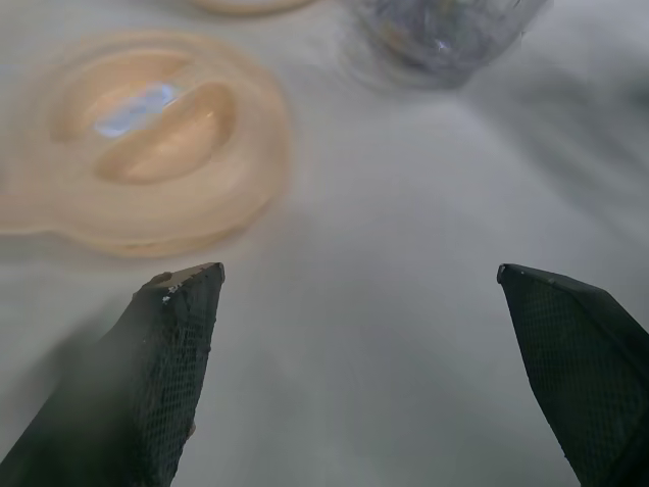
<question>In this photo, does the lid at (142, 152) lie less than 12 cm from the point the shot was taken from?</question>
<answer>no</answer>
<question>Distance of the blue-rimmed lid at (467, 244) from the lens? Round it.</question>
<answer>I don't see the blue-rimmed lid anywhere in the frame.</answer>
